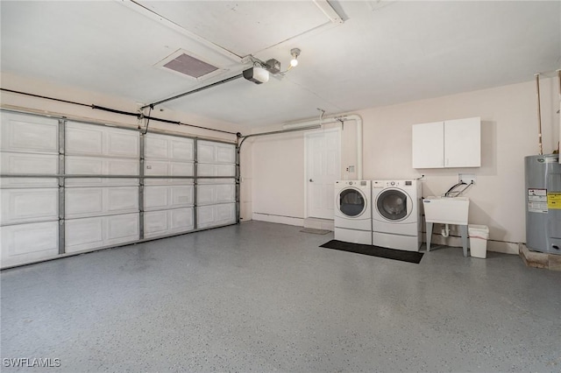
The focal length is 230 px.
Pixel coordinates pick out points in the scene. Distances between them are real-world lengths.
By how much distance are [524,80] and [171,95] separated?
5523mm

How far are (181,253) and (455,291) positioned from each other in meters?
3.67

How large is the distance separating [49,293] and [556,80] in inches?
269

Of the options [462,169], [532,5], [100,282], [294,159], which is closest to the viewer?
[532,5]

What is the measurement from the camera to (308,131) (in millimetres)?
5684

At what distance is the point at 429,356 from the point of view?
1.50 meters

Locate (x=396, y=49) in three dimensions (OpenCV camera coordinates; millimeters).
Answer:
(1281, -1513, 2553)

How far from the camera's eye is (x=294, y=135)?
5973 millimetres

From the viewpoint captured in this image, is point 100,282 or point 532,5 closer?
point 532,5

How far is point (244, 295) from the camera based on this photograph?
7.66 ft

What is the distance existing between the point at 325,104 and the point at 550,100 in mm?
3233

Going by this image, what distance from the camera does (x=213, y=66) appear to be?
2.93 meters

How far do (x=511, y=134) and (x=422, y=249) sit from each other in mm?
2221

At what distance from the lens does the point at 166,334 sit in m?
1.75

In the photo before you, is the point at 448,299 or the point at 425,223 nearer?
the point at 448,299

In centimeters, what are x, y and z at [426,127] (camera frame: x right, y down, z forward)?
(247, -100, 393)

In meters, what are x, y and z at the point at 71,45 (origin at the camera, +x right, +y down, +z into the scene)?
(-2.24, -1.52, 2.48)

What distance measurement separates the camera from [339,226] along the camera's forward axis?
4430 mm

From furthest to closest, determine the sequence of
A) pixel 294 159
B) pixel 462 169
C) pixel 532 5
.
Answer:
pixel 294 159 → pixel 462 169 → pixel 532 5

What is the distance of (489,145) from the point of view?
3.69 metres

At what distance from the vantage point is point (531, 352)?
1.53 meters

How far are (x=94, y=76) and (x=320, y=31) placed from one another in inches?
126

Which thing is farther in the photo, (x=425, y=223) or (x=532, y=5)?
(x=425, y=223)
